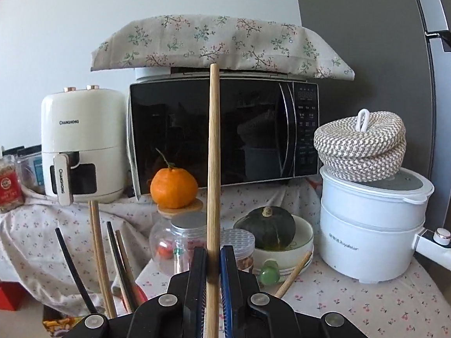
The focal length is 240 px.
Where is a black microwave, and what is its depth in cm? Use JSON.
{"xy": [270, 117], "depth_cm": 52.4}
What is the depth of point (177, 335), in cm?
6.4
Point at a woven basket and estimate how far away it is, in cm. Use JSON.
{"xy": [363, 147], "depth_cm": 28.7}
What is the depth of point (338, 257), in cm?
37.7
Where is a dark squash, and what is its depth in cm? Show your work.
Position in the image: (272, 224)
Edge pixels: (251, 211), (289, 244)
Size in pixels = √((289 - 251)² + (244 - 211)²) = 50 px
Physical size ≈ 9.1 cm
Distance = focal length × physical size / size in pixels = 240 × 9.1 / 50 = 43.7 cm
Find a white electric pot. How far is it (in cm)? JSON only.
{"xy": [372, 224], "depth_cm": 31.4}
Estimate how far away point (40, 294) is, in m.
0.475
